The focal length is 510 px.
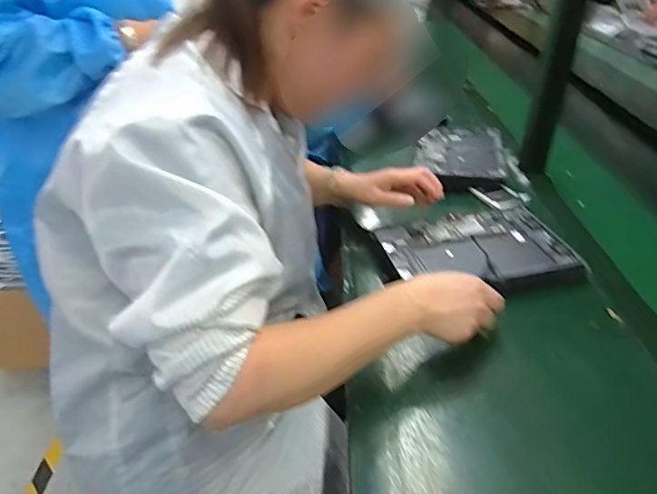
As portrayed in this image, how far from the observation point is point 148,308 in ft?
1.41

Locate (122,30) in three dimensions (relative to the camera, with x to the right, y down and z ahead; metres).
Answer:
(-0.297, -0.311, 0.731)

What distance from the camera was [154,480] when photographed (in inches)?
23.45

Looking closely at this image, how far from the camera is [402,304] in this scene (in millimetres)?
513

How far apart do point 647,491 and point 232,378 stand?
515 millimetres

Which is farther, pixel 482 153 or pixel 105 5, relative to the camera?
pixel 482 153

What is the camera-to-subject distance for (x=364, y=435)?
1.706ft

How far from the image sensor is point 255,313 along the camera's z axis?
1.537ft

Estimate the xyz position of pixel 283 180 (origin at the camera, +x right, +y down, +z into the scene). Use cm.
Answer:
(-5.0, -7.4, 56.3)

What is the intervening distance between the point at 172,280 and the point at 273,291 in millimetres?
188

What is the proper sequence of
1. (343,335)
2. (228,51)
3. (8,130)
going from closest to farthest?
(343,335) < (228,51) < (8,130)

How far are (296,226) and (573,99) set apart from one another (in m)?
0.82

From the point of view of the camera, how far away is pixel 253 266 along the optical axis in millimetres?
452

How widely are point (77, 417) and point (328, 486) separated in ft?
1.03

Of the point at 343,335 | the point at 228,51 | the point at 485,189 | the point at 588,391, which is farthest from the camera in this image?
the point at 485,189

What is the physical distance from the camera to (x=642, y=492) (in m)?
0.60

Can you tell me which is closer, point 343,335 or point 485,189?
point 343,335

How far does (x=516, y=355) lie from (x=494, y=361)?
0.03 m

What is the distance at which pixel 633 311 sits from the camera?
68.6 centimetres

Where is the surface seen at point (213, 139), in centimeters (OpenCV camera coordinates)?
(-10.5, -9.8, 46.4)

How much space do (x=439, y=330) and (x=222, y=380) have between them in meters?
0.23

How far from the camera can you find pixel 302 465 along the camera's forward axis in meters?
0.66
